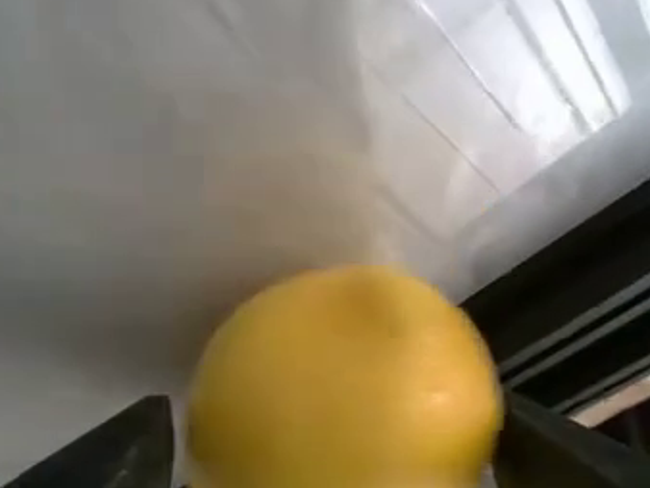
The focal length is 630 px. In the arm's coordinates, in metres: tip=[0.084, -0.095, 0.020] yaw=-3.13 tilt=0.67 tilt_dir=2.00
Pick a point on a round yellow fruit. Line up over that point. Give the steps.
Round yellow fruit: at (345, 421)
Spot straight below the gripper: (334, 426)
Gap right in the image ≈ -0.002 m
Gap up in the image ≈ 0.014 m
Image right, in the arm's axes = (cos(yaw), sin(yaw)) = (cos(-3.13), sin(-3.13)) = (-1.000, -0.012)
Image up, in the arm's axes = (-sin(yaw), cos(yaw)) = (0.012, -1.000)
Move = gap right · image right + gap up · image up = -0.002 · (-1.000, -0.012) + 0.014 · (0.012, -1.000) = (0.002, -0.014) m
New position = tip + move = (0.084, -0.095) + (0.002, -0.014) = (0.086, -0.109) m
Length of the move = √(0.002² + (-0.014)²) = 0.014 m
Lined up before moving (within 0.02 m)? 0.014 < 0.02, so yes
